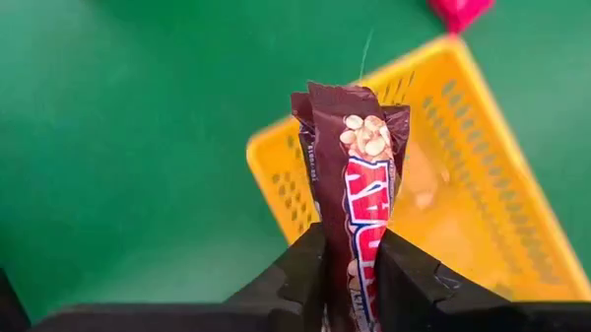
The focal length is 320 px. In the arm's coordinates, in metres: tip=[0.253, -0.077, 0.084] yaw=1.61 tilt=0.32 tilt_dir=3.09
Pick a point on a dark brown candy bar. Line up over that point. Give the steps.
Dark brown candy bar: at (356, 157)
Spot straight below the gripper: (347, 236)
Error right in the picture ≈ -0.001 m
Error up in the picture ≈ 0.025 m
Picture right, in the arm's axes = (cos(yaw), sin(yaw)) = (cos(1.61), sin(1.61)) = (-0.039, 0.999)
Picture up, in the arm's axes = (-sin(yaw), cos(yaw)) = (-0.999, -0.039)
Move = error right × picture right + error up × picture up = -0.001 × (-0.039, 0.999) + 0.025 × (-0.999, -0.039) = (-0.025, -0.002) m
Target = tip + move = (0.253, -0.077) + (-0.025, -0.002) = (0.228, -0.079) m
Length of the move = √((-0.025)² + (-0.002)²) = 0.025 m
Lined up before the move (within 0.02 m)? 0.025 ≥ 0.02, so no
